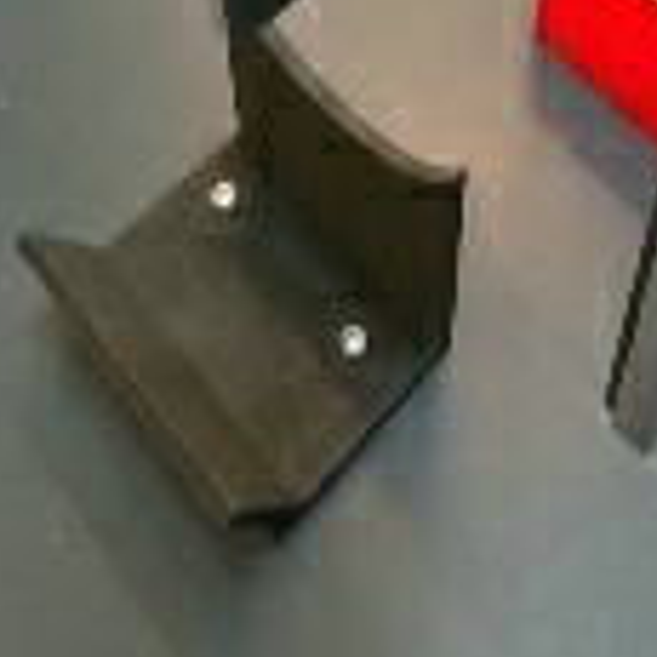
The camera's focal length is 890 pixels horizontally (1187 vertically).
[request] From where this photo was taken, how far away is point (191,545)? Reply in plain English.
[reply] Depth: 31.4 cm.
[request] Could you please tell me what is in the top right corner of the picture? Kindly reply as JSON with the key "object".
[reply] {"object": "a bright red object, partly out of view"}
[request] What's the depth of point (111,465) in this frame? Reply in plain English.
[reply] The depth is 32.9 cm.
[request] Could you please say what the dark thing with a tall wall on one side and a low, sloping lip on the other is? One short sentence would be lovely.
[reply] It is a dark, bracket-like holder.
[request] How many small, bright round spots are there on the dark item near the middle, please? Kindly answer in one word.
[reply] Two
